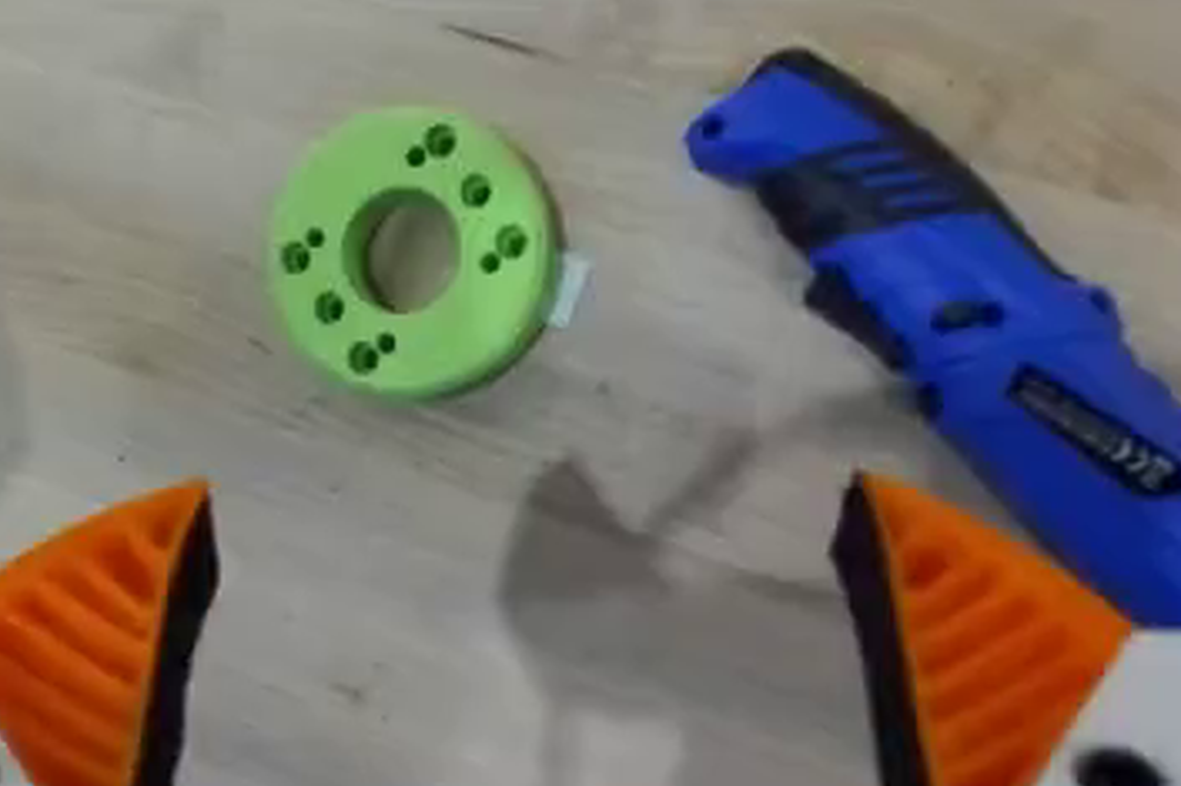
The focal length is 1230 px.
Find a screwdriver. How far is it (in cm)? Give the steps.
Position in the image: (1008, 376)
Opposite edges: (971, 463), (1118, 322)
Size in the image = sqrt((1118 - 971)^2 + (463 - 322)^2) = 204 px
True size ≈ 5.0 cm
Depth = focal length * true size / size in the image = 1230 * 5.0 / 204 = 30.1 cm
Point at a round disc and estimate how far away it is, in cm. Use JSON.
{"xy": [406, 249], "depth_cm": 38.9}
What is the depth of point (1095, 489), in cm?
30.3
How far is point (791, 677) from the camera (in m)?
0.36
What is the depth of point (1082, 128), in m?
0.34
